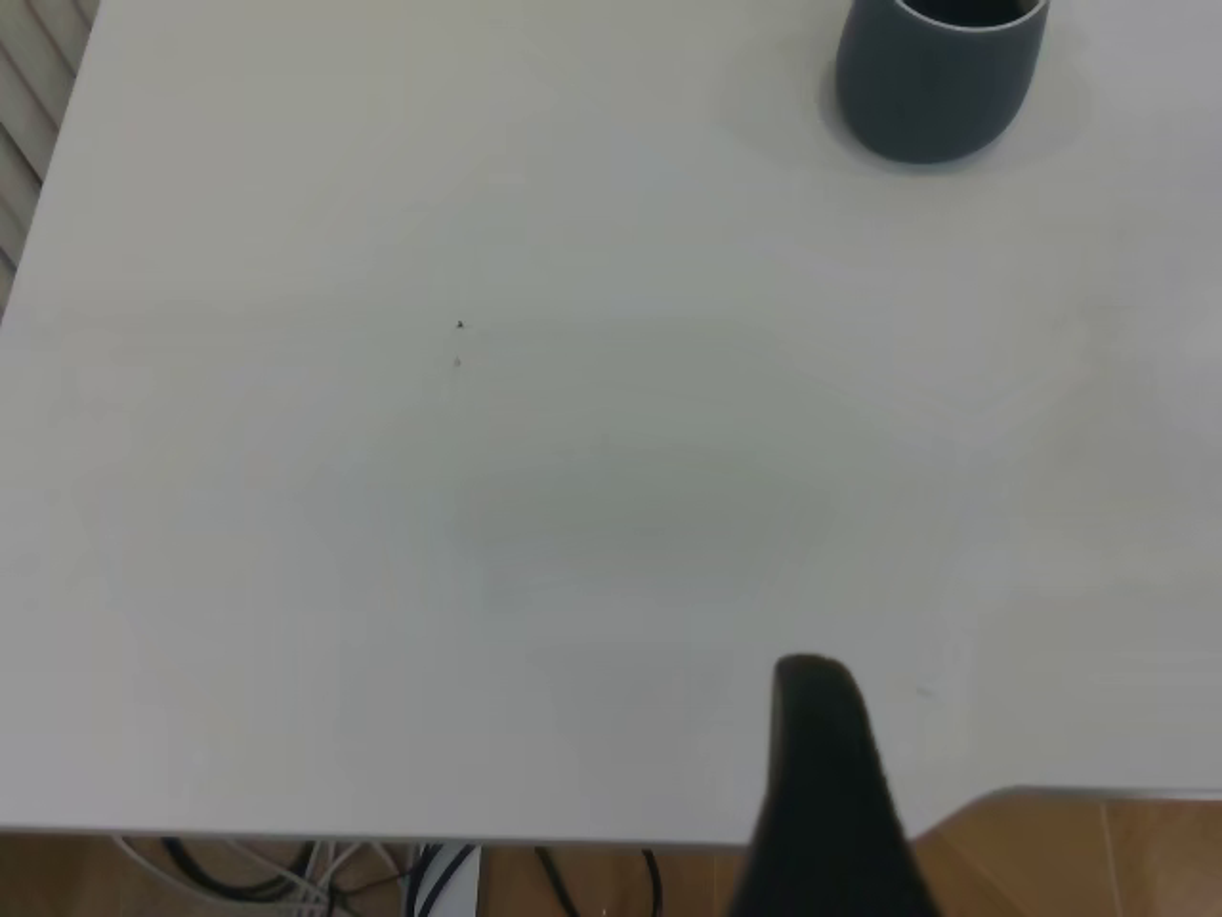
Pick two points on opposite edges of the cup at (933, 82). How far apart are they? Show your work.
True size ≈ 9.3 cm
Opposite edges: (835, 82), (1030, 82)
Size in the image = 1030 − 835 = 195 px
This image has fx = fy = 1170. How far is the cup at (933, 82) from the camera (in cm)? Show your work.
Distance = focal length × true size ÷ size in the image = 1170 × 9.3 ÷ 195 = 55.8 cm
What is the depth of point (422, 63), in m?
0.628
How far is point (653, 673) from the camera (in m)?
0.491
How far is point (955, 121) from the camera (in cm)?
56.4
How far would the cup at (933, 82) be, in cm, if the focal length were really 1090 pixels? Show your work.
Distance = focal length × true size ÷ size in the image = 1090 × 9.3 ÷ 195 = 52.0 cm
